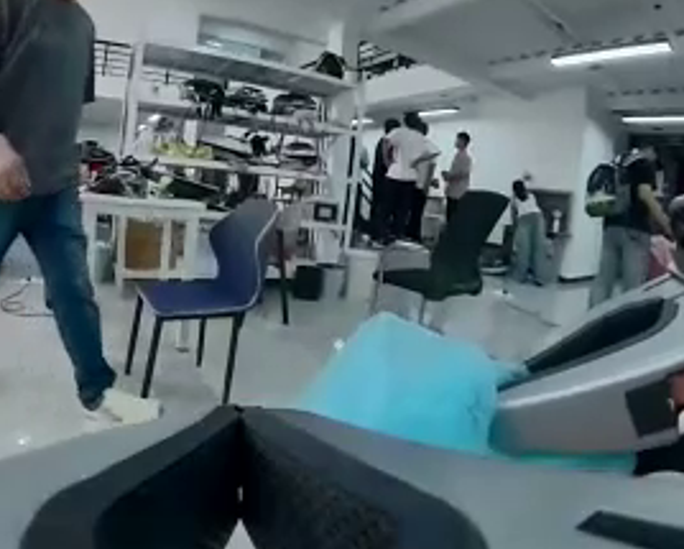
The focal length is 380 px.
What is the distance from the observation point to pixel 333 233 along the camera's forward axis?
147.91 inches

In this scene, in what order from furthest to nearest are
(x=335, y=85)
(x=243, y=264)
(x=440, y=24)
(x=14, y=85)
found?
(x=440, y=24) → (x=335, y=85) → (x=243, y=264) → (x=14, y=85)

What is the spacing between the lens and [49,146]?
0.881 metres

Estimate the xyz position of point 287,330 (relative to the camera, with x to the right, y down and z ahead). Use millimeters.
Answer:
(-340, 363, 2471)

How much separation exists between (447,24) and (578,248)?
3733mm

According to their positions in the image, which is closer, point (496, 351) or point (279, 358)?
point (279, 358)

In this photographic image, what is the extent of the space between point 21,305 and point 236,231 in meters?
1.584

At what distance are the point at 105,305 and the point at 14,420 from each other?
1.312m

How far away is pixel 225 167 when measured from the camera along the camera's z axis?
262.1cm

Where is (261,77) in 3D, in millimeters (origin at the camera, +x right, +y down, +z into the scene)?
(-629, -1681, 2986)

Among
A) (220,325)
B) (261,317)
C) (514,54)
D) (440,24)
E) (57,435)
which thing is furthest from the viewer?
(514,54)

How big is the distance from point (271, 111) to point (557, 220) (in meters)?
4.586

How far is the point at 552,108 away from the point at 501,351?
14.489 ft

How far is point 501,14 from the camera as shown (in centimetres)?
345.0

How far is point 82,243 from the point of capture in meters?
1.068

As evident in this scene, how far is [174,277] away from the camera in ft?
8.394

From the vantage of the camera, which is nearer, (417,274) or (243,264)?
(243,264)

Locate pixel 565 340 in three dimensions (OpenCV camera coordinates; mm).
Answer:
(105, 32, 180)

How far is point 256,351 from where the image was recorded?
2088 mm

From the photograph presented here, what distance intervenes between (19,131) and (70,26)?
1.205 ft

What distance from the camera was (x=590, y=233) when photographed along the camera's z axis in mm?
5519

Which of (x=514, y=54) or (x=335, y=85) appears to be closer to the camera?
(x=335, y=85)

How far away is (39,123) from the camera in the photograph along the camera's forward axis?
828mm
